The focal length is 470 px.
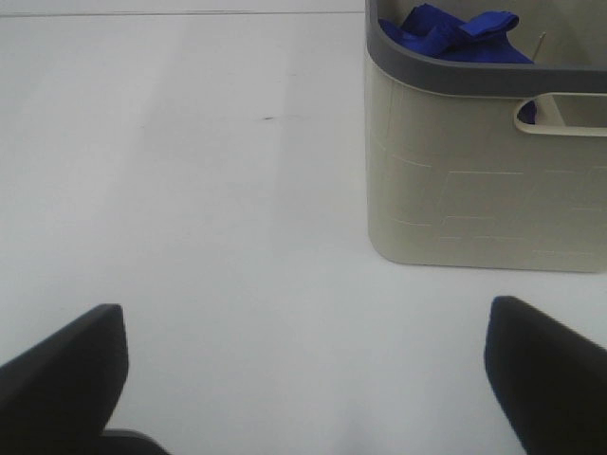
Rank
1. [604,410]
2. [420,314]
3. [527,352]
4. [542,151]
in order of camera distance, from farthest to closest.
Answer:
[420,314]
[542,151]
[527,352]
[604,410]

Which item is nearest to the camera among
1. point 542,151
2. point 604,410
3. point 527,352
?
point 604,410

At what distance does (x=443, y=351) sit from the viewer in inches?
14.68

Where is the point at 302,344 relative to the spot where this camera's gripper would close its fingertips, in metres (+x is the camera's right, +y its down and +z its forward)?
(-0.001, 0.075, 0.258)

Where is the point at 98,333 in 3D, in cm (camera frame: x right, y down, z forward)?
(-4.4, 2.6, 10.4)

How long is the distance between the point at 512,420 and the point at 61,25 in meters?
0.780

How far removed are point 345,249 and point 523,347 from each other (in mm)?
332

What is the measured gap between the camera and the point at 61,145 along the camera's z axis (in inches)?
20.99

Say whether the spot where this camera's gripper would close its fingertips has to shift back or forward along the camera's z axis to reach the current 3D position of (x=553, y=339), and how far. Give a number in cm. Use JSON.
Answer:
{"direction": "back", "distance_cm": 2.6}

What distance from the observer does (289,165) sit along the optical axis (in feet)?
1.660

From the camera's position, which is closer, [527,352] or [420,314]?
[527,352]

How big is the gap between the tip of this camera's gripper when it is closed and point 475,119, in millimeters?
201

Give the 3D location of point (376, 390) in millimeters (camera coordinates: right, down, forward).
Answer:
(54, 133, 355)

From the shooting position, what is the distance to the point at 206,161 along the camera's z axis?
51.3 centimetres

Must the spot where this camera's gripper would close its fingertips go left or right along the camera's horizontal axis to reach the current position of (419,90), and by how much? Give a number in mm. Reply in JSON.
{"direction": "right", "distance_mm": 63}

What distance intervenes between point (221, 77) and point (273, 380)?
39.8cm

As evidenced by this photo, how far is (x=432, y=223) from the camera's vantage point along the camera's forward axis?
364mm

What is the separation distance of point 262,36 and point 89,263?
399 millimetres

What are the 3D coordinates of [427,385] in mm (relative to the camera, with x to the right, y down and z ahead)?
(92, 130, 356)

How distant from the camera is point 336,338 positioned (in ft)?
1.249

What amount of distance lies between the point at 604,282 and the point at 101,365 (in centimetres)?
42.9

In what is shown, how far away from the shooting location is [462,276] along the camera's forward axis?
41.5 centimetres

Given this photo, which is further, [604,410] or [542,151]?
[542,151]

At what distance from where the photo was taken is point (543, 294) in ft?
1.321

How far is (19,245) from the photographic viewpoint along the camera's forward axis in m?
0.447

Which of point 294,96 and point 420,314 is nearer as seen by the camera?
point 420,314

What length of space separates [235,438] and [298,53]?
0.481m
